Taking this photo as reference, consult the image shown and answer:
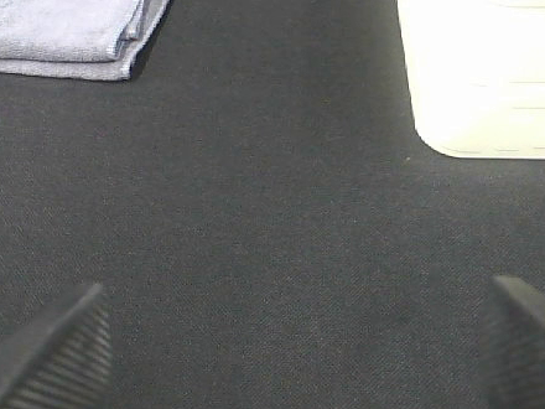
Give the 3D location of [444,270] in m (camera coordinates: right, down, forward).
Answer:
(0.105, 0.040, 0.380)

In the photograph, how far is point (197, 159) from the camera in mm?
432

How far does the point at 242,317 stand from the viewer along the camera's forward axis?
364mm

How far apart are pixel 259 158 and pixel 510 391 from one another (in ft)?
1.095

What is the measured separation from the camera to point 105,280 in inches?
14.94

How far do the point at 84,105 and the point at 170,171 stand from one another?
3.66 inches

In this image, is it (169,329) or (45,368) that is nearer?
(45,368)

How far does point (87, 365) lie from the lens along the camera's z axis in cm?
10.9

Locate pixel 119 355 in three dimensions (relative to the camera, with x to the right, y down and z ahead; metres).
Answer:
(-0.084, 0.083, 0.353)

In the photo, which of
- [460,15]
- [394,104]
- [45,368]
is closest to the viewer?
[45,368]

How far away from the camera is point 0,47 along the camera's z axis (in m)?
0.476

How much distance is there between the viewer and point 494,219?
1.313 feet

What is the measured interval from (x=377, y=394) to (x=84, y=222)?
0.682 ft

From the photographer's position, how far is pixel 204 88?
0.473 m

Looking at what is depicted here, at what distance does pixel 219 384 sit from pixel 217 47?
275 millimetres

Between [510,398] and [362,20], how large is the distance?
1.491 feet

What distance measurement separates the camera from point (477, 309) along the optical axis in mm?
365

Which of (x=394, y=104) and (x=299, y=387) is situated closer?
(x=299, y=387)

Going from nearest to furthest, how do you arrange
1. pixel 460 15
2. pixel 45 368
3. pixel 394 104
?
pixel 45 368, pixel 460 15, pixel 394 104

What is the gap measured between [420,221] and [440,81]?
90 mm

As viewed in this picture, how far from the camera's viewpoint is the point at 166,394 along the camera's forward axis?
13.37 inches

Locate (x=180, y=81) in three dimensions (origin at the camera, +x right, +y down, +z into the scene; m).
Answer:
(-0.072, -0.096, 0.478)
